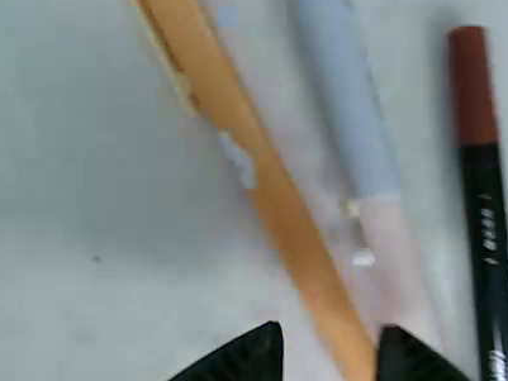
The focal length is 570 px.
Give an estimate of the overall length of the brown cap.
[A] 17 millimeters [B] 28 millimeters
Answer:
[B] 28 millimeters
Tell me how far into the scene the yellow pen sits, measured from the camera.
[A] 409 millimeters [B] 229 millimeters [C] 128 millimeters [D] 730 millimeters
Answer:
[C] 128 millimeters
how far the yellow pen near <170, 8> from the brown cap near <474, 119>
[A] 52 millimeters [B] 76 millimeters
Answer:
[B] 76 millimeters
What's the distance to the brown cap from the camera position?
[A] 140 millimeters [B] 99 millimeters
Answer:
[A] 140 millimeters
